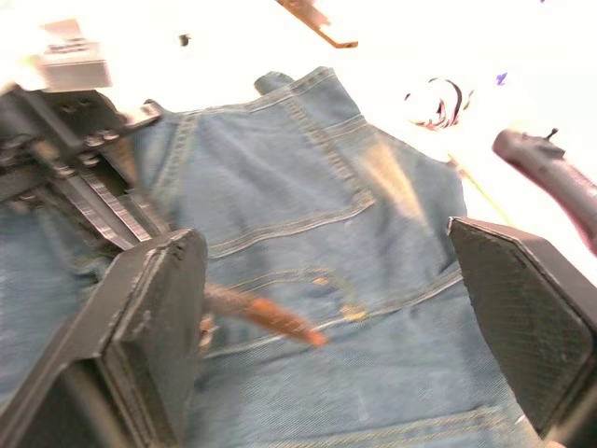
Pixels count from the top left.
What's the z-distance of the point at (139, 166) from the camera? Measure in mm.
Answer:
It's 273 mm away.
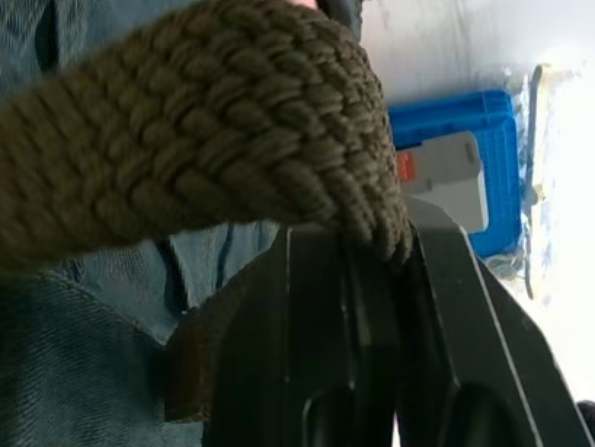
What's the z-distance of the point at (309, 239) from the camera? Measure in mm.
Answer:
It's 72 mm away.
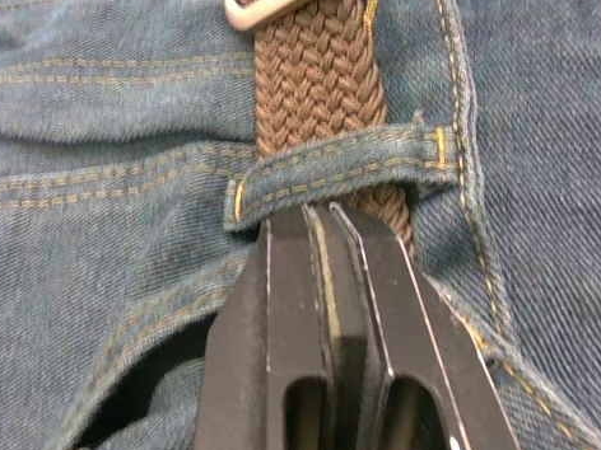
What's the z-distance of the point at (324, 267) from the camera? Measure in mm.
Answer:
It's 70 mm away.
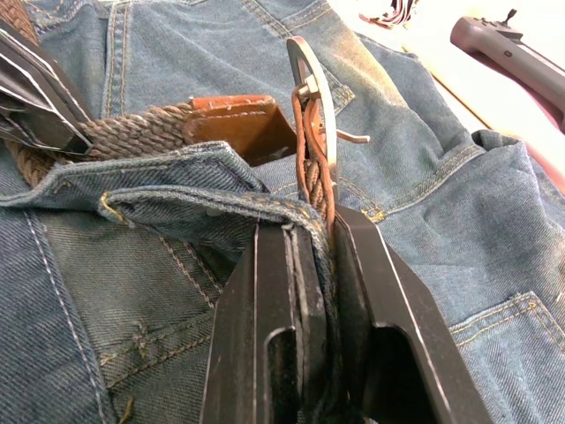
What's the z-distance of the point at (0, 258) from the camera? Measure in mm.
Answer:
It's 125 mm away.
